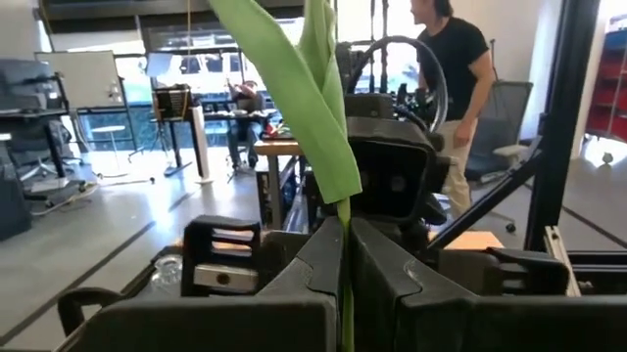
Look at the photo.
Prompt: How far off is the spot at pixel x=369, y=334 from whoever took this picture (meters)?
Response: Around 0.080 meters.

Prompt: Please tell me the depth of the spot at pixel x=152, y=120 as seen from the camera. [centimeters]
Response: Around 418.6 centimeters.

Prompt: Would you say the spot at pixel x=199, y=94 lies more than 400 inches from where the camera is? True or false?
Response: False

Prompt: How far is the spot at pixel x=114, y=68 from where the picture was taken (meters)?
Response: Depth: 4.283 meters.

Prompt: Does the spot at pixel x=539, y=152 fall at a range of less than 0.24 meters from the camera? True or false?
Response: False

